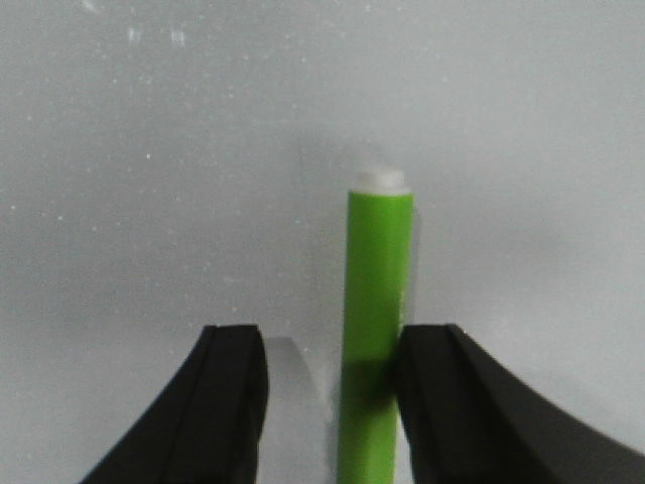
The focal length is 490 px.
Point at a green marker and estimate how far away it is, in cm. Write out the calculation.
Pixel: (379, 211)
Opposite edges: (344, 325), (399, 327)
Size in pixels = √((399 - 344)² + (327 - 325)²) = 55 px
Physical size ≈ 1.3 cm
Distance from the camera = focal length × physical size / size in pixels = 490 × 1.3 / 55 = 11.6 cm
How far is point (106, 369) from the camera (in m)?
0.140
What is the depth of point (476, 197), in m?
0.131
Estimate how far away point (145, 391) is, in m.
0.141
